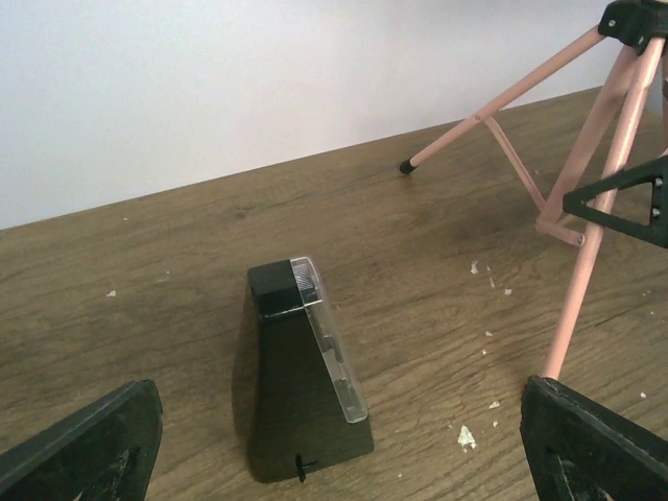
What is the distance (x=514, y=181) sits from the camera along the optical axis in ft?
1.931

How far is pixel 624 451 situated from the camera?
0.061 m

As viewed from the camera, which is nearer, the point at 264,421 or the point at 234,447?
the point at 264,421

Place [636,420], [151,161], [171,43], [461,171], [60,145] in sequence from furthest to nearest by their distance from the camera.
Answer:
[461,171]
[151,161]
[60,145]
[171,43]
[636,420]

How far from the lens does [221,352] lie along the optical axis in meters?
0.411

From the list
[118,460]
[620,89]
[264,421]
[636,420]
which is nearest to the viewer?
[118,460]

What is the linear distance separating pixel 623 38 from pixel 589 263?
6.99 inches

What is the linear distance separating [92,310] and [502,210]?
515 mm

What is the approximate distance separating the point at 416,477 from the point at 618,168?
29.3 centimetres

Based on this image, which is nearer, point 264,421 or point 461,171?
point 264,421

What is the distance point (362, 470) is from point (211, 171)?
1.445 feet

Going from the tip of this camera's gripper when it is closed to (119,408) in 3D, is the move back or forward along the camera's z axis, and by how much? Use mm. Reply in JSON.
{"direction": "back", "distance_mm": 17}

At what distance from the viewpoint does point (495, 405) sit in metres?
0.373

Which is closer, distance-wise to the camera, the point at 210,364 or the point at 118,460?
the point at 118,460

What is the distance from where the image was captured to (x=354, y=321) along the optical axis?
433mm

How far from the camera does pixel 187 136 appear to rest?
540 millimetres

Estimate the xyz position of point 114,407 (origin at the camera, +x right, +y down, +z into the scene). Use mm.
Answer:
(-42, 29, 77)

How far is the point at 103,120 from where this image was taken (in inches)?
19.18

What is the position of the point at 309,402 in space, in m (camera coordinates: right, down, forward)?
(-0.018, 0.095, 0.261)

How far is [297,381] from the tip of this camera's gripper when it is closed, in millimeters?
156

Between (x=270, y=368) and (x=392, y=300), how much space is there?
24.4cm

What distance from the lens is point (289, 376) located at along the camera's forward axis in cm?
23.8

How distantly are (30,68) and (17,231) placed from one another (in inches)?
8.54

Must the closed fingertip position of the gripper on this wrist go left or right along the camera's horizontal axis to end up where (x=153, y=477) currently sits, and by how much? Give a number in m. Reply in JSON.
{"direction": "left", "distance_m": 0.153}

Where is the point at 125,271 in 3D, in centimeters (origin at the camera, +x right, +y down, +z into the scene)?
(-25.2, 2.1, 48.1)

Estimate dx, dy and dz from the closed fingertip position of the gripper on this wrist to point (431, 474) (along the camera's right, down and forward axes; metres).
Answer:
(0.077, 0.147, 0.240)

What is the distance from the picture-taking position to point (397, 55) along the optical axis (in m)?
0.571
